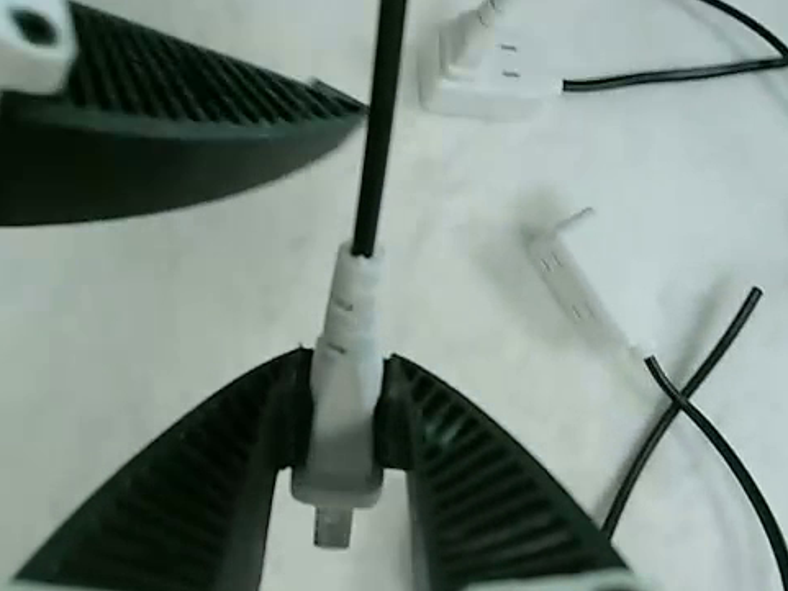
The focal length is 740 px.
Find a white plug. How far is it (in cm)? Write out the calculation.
Pixel: (479, 71)
Opposite edges: (423, 101), (524, 44)
Size in pixels = √((524 - 423)² + (101 - 44)²) = 116 px
Actual size ≈ 5.0 cm
Depth = focal length · actual size / size in pixels = 740 · 5.0 / 116 = 31.9 cm
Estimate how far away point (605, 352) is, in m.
0.288
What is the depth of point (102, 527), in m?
0.088
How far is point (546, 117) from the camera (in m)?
0.316
